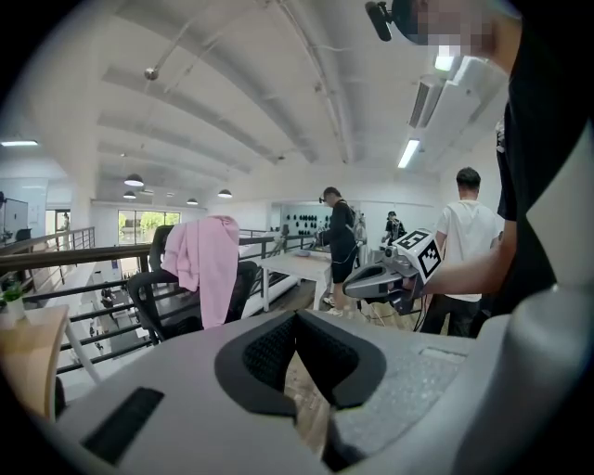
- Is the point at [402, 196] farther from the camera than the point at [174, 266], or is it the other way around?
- My answer is the point at [402, 196].
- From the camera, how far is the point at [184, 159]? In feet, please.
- It's about 12.7 feet away.
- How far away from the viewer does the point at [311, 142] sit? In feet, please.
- It's about 11.4 feet away.
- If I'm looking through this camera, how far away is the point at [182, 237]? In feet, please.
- It's roughly 1.0 feet from the lens.
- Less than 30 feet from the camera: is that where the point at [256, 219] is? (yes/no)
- yes
